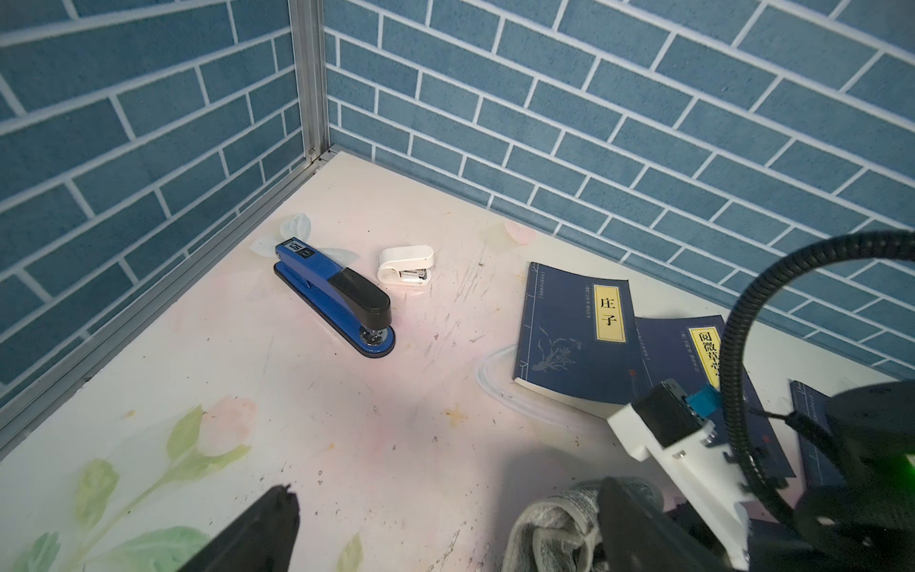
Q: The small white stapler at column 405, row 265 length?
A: About 6.2cm
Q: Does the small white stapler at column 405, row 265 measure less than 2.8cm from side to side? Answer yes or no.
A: No
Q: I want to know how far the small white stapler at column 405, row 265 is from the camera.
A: About 36.1cm
